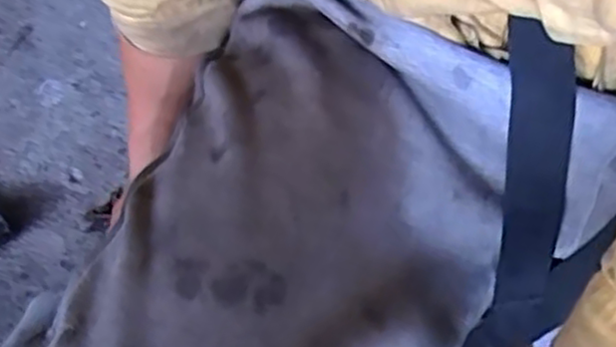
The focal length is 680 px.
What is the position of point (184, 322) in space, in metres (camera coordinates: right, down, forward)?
(-0.048, 0.058, 0.257)

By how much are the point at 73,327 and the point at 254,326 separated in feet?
0.243

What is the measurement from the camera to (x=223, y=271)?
0.275m

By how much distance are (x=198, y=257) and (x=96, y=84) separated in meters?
0.655

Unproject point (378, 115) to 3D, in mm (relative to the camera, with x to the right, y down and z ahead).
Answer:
(37, -31, 392)

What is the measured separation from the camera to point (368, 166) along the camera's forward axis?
0.369 meters

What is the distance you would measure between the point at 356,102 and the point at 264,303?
5.63 inches

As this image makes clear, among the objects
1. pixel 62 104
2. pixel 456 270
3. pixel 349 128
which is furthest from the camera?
pixel 62 104

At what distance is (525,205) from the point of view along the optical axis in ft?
1.391

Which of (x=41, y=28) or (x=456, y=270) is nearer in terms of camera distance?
(x=456, y=270)

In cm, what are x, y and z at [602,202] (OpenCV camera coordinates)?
(16.5, 1.9, 42.4)

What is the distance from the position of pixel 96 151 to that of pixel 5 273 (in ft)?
0.632

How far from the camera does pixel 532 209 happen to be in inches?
16.78

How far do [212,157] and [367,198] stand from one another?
0.087 m

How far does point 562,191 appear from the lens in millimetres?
423

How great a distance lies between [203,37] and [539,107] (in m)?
0.202

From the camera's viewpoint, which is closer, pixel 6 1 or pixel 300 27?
pixel 300 27

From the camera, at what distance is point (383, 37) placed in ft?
1.310

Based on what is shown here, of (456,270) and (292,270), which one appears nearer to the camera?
(292,270)

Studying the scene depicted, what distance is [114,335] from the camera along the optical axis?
9.82 inches

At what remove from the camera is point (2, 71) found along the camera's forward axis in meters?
0.857

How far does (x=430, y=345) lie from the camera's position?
38.8 centimetres

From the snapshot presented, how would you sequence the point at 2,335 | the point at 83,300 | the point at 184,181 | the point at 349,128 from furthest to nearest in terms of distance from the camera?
the point at 2,335 → the point at 349,128 → the point at 184,181 → the point at 83,300
